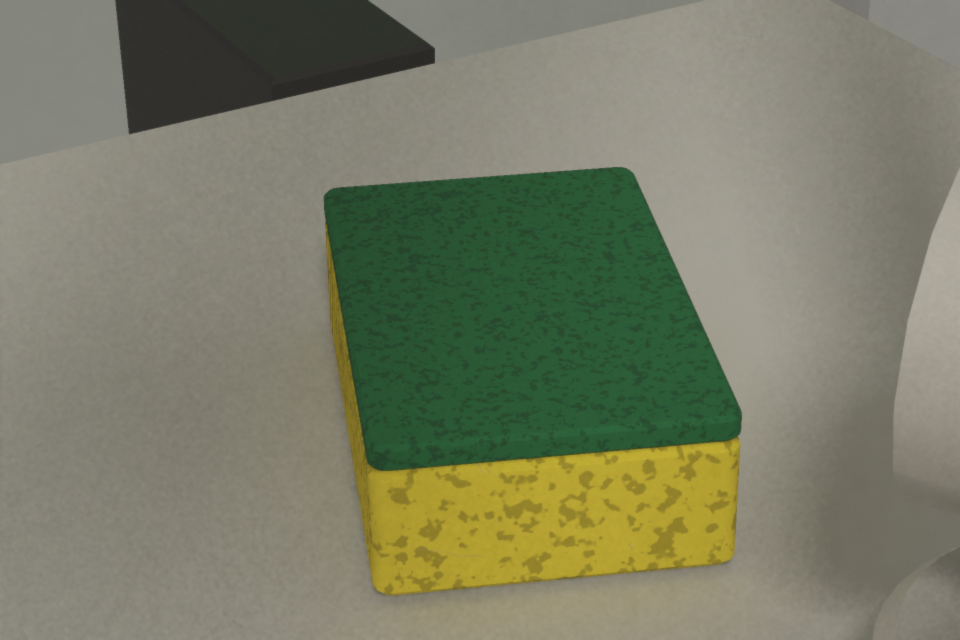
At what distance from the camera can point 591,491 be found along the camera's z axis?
1.425 ft

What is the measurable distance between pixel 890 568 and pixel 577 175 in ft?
0.421

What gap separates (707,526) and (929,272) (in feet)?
0.415

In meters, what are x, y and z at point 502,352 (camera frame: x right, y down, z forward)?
(0.005, 0.007, 0.453)

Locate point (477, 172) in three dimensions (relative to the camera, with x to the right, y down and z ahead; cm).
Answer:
(-0.1, -4.1, 60.9)

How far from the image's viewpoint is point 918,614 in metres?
0.378

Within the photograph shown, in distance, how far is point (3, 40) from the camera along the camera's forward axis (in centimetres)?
258.6

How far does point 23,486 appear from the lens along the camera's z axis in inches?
18.83

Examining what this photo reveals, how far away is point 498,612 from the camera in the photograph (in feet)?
1.435

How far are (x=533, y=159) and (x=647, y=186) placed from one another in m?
0.035

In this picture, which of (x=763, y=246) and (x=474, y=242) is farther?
(x=763, y=246)

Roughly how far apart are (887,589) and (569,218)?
11.7cm

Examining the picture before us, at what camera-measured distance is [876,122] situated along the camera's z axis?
0.634 metres

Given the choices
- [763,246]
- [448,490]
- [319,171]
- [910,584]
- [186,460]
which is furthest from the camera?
[319,171]

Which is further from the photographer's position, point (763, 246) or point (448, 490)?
point (763, 246)

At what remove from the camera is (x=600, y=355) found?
17.78 inches

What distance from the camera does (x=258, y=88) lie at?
60.43 inches

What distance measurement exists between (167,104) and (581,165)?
114.6cm

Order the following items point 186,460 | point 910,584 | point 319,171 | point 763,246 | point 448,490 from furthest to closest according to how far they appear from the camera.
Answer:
point 319,171, point 763,246, point 186,460, point 448,490, point 910,584

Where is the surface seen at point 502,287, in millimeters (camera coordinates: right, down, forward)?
(5, -7, 477)

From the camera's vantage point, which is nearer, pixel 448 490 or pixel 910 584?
pixel 910 584

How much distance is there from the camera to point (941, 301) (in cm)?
32.6

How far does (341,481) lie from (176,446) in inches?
1.59
